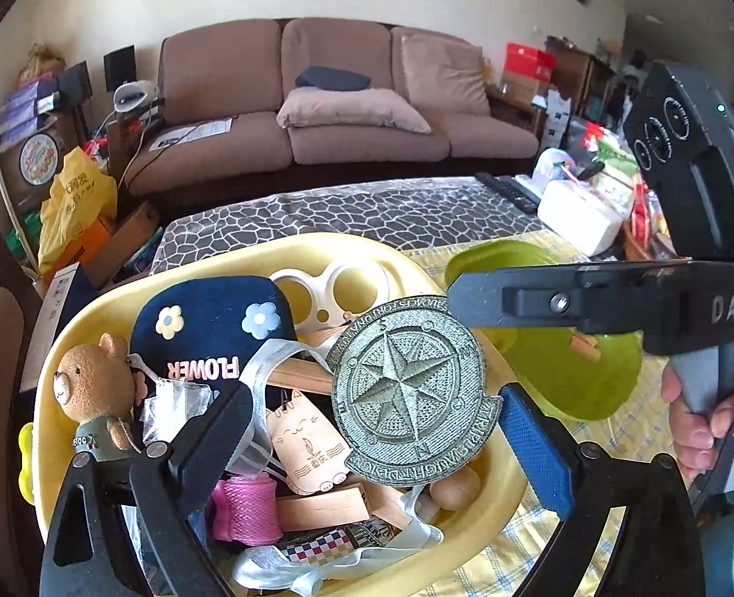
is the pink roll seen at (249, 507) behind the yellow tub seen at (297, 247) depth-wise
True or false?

False

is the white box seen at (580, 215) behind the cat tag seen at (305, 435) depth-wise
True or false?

True

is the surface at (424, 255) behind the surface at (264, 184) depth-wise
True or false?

False

